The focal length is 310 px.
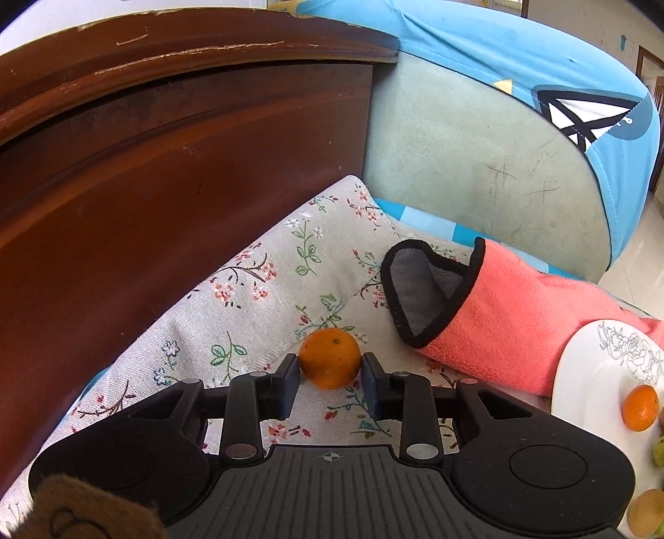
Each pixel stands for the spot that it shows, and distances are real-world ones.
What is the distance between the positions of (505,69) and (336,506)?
32.3cm

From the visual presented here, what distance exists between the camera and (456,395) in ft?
0.295

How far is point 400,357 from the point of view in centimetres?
17.7

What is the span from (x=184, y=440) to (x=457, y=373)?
0.153 meters

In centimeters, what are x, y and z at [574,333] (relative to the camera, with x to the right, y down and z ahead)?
(16.8, 3.2, 16.6)

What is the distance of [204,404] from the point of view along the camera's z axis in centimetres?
8.7

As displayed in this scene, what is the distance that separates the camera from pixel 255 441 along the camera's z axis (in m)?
0.064

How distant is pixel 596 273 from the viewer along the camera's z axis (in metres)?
0.254

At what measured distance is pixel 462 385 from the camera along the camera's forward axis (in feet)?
0.297

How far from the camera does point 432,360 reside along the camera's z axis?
0.576ft

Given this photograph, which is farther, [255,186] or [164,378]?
[255,186]

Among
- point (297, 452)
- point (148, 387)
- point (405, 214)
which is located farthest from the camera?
point (405, 214)

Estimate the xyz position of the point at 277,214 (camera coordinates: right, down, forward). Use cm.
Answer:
(-4.0, -5.3, 21.8)

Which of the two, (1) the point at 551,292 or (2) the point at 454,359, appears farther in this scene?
(1) the point at 551,292

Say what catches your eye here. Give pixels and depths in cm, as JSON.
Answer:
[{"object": "orange", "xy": [330, 358], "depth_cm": 13.9}, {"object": "dark wooden cabinet", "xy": [145, 166], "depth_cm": 11.0}]

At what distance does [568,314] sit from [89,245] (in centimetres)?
28.7

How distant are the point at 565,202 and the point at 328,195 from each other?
9.29 inches

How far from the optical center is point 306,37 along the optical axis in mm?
135
